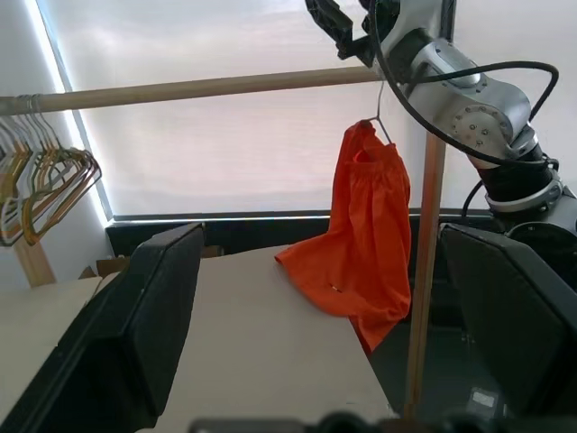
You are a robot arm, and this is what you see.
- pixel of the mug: Not in the image.
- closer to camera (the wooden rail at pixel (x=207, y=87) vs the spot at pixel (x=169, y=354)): The spot at pixel (x=169, y=354).
